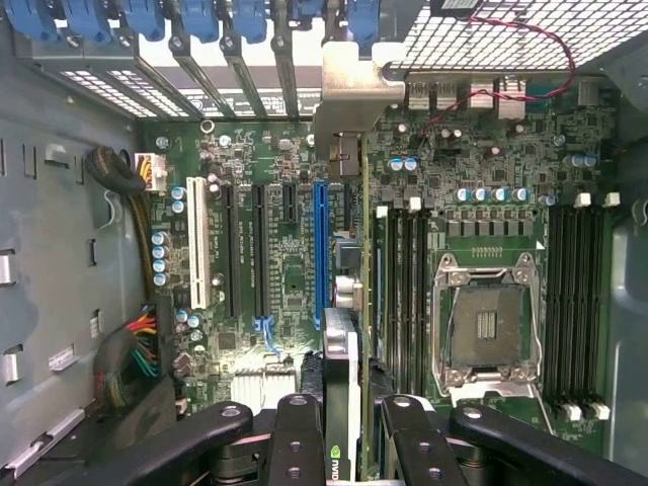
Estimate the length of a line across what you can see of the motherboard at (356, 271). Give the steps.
Real size ≈ 27.4 cm
Opposite edges: (155, 271), (556, 271)
Size in pixels = 556 − 155 = 401 px
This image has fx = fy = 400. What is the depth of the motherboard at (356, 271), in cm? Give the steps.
Distance = focal length × real size / size in pixels = 400 × 27.4 / 401 = 27.3 cm
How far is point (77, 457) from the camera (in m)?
0.165
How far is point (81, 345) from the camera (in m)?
0.200
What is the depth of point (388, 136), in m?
0.270
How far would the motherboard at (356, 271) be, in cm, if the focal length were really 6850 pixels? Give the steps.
Distance = focal length × real size / size in pixels = 6850 × 27.4 / 401 = 468.1 cm
